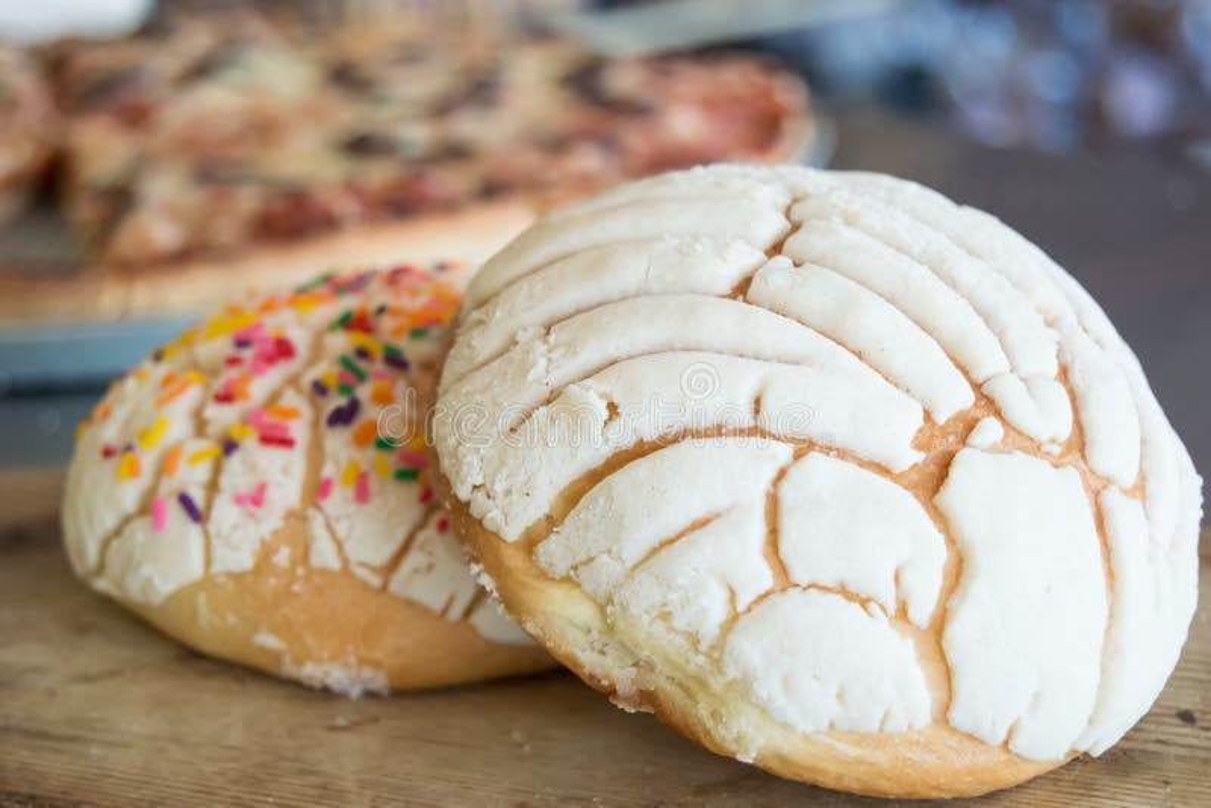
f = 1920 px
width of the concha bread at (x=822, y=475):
12cm
